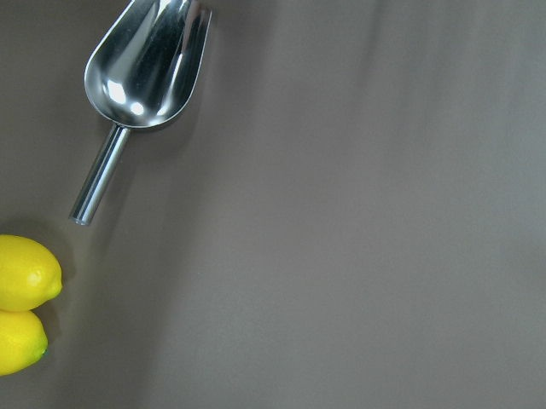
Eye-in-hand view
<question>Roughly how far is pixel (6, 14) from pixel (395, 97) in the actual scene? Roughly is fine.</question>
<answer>Around 398 mm.</answer>
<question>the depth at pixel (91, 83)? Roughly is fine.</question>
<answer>Around 353 mm.</answer>
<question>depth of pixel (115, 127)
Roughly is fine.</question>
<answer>Around 355 mm.</answer>
